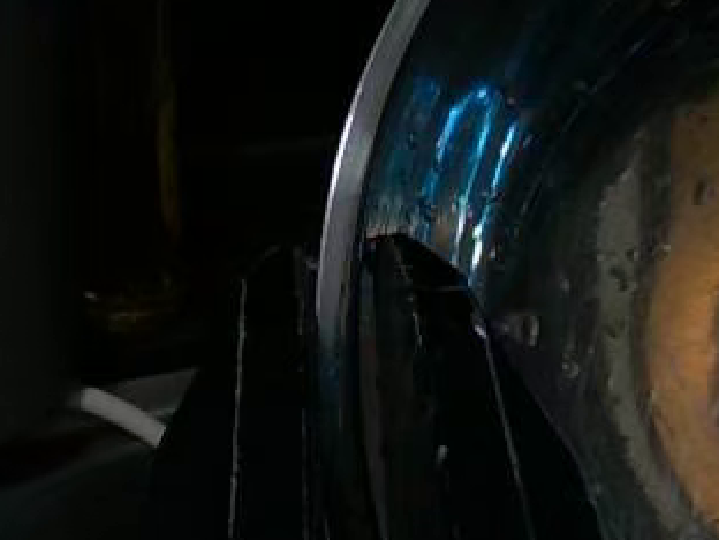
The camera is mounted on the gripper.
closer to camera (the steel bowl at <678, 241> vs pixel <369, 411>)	Pixel <369, 411>.
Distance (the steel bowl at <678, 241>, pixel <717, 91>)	0.024 m.
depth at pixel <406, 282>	0.093 m.
